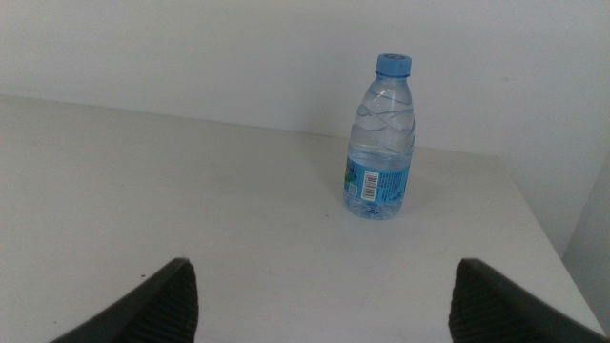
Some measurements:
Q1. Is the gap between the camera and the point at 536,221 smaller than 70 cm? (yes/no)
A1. Yes.

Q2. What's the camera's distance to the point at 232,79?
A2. 63.9 cm.

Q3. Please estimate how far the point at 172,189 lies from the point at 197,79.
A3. They're about 22.2 cm apart.

